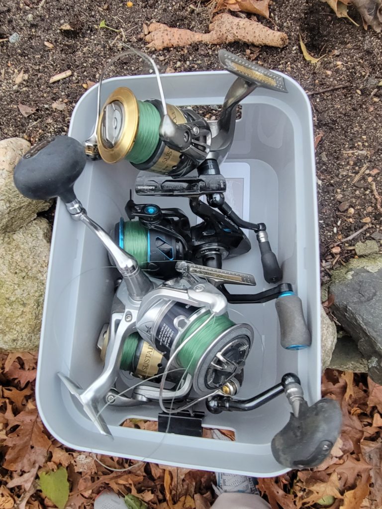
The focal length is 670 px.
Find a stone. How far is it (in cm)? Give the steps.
Pixel: (327, 339)
Edge pixels: (323, 306), (325, 369)
Apparent span = sqrt((325 - 323)^2 + (369 - 306)^2) = 63 px
Physical span ≈ 6.8 cm
Depth = focal length * physical span / apparent span = 670 * 6.8 / 63 = 72.3 cm
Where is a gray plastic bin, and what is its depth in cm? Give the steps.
Pixel: (91, 279)
Edge pixels: (128, 456), (259, 89)
Apparent span = sqrt((259 - 128)^2 + (456 - 89)^2) = 390 px
Physical span ≈ 38.2 cm
Depth = focal length * physical span / apparent span = 670 * 38.2 / 390 = 65.6 cm
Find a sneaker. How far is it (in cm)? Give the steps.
Pixel: (233, 478)
Edge pixels: (212, 430), (240, 492)
Apparent span = sqrt((240 - 212)^2 + (492 - 430)^2) = 68 px
Physical span ≈ 7.9 cm
Depth = focal length * physical span / apparent span = 670 * 7.9 / 68 = 77.8 cm
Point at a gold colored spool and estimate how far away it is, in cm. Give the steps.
Pixel: (131, 130)
Edge pixels: (102, 109), (177, 164)
Apparent span = sqrt((177 - 102)^2 + (164 - 109)^2) = 93 px
Physical span ≈ 8.5 cm
Depth = focal length * physical span / apparent span = 670 * 8.5 / 93 = 61.2 cm
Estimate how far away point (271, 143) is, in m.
0.727
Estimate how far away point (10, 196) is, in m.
0.705
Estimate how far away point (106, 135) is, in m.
0.613
